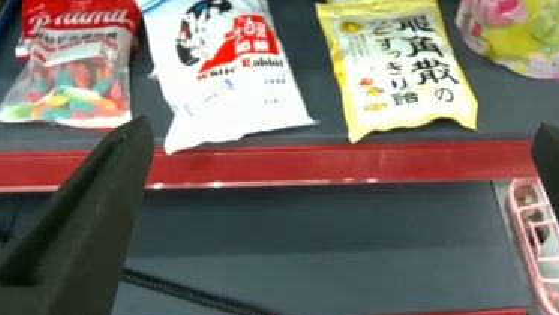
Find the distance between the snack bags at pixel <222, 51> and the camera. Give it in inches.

Looks like 17.5 in.

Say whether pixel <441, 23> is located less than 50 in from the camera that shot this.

yes

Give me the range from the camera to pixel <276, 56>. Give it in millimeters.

Its depth is about 447 mm.

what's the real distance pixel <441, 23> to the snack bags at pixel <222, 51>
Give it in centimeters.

Estimated: 22.9 cm.

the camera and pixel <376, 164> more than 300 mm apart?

yes

